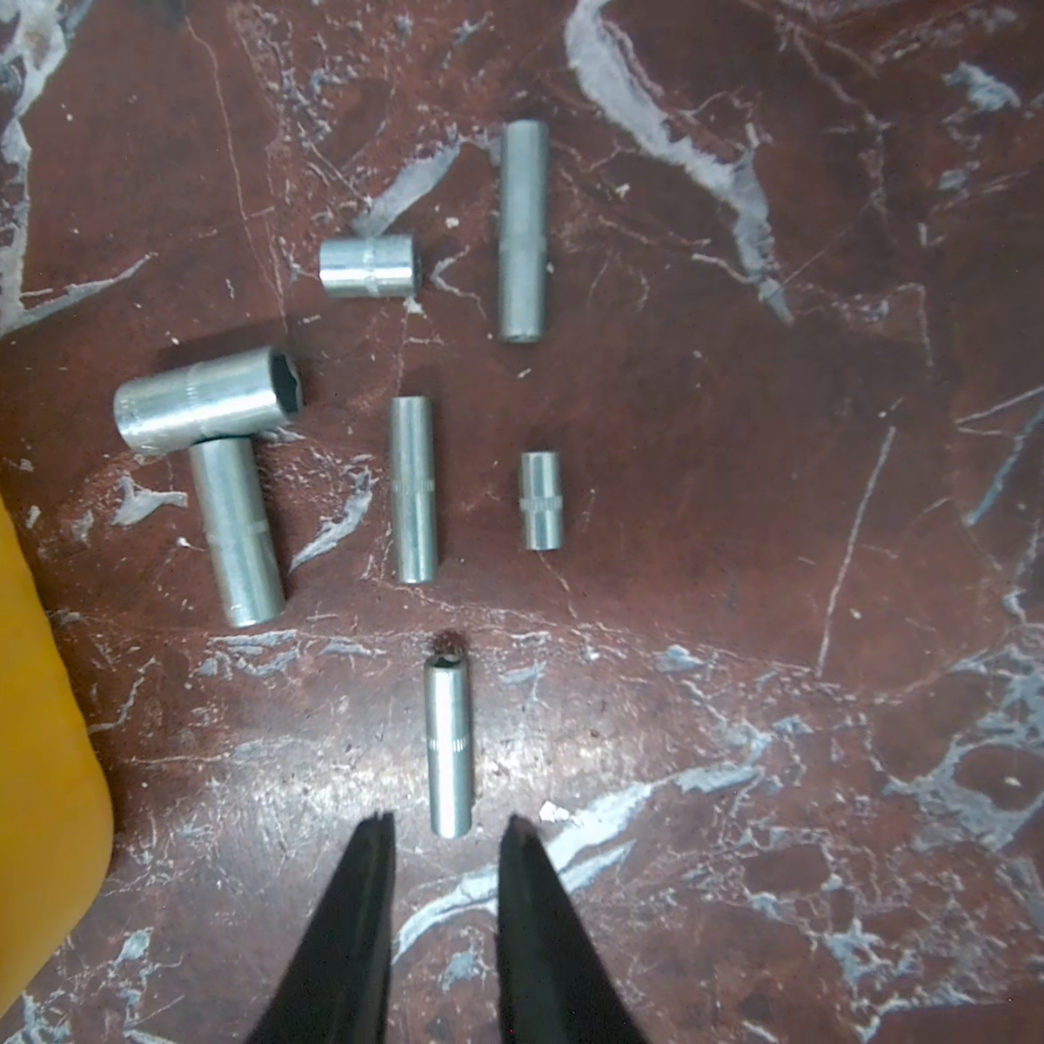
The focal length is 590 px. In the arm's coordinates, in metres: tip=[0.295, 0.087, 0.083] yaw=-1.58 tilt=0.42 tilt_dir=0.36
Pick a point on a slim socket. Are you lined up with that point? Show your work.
Slim socket: at (448, 740)
Spot straight below the gripper: (486, 682)
Error right in the image ≈ -0.009 m
Error up in the image ≈ -0.012 m
Image right, in the arm's axes = (cos(yaw), sin(yaw)) = (cos(-1.58), sin(-1.58)) = (-0.009, -1.000)
Image up, in the arm's axes = (-sin(yaw), cos(yaw)) = (1.000, -0.009)
Move = error right · image right + error up · image up = -0.009 · (-0.009, -1.000) + (-0.012) · (1.000, -0.009) = (-0.012, 0.009) m
Target = tip + move = (0.295, 0.087) + (-0.012, 0.009) = (0.283, 0.096) m
Distance to move = √((-0.012)² + 0.009²) = 0.015 m
Lined up (within 0.02 m)? 0.015 < 0.02, so yes
